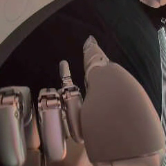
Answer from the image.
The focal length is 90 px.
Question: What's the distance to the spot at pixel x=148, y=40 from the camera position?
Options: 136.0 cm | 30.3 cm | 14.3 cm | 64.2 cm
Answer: 136.0 cm

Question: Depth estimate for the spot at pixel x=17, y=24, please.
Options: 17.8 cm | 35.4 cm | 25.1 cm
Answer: 17.8 cm

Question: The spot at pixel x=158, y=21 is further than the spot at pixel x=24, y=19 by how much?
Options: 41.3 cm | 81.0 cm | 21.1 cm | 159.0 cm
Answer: 159.0 cm

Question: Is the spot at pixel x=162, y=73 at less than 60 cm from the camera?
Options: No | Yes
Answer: No

